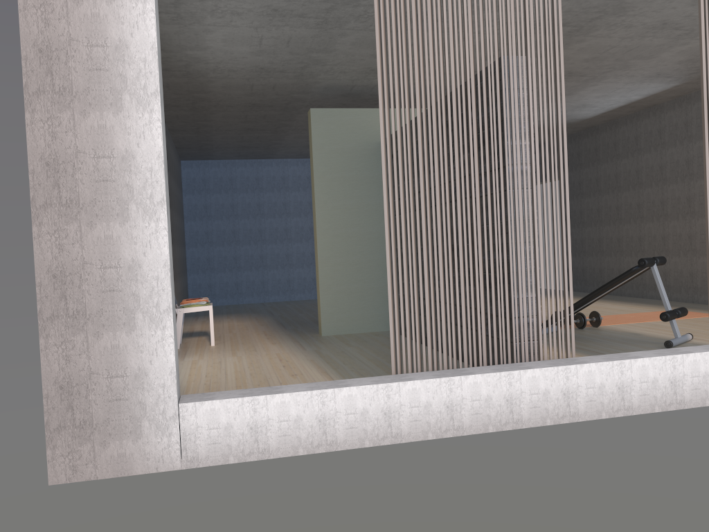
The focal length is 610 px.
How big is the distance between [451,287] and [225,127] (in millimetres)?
6250

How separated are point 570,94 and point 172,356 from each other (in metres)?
6.61

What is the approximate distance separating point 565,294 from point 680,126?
6030 millimetres

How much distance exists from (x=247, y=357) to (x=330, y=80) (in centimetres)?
308

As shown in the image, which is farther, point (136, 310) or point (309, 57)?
point (309, 57)

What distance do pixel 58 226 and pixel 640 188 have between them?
8.49 m

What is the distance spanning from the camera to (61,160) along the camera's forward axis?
2.74 m

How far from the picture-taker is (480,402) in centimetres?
320

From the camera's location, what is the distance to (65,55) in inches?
108

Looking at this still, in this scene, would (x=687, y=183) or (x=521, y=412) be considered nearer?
(x=521, y=412)

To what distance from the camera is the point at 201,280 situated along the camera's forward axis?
1163cm

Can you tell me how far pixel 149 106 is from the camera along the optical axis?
9.25ft

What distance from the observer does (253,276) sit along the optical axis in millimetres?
11838

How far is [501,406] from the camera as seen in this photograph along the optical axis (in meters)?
3.23

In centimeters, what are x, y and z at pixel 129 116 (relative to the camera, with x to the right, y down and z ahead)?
(-103, -68, 280)

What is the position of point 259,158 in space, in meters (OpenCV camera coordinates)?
(-1.82, -2.05, 11.79)

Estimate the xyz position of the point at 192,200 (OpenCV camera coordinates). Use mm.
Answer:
(-3061, -1234, 11578)

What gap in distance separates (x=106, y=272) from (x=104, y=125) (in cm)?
66

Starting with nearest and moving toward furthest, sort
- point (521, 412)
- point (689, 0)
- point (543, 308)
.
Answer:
point (521, 412)
point (543, 308)
point (689, 0)

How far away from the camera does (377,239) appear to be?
6930 mm

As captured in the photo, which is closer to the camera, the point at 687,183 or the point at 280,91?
the point at 280,91

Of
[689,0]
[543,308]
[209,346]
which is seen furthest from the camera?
[209,346]

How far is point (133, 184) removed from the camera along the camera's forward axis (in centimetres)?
281
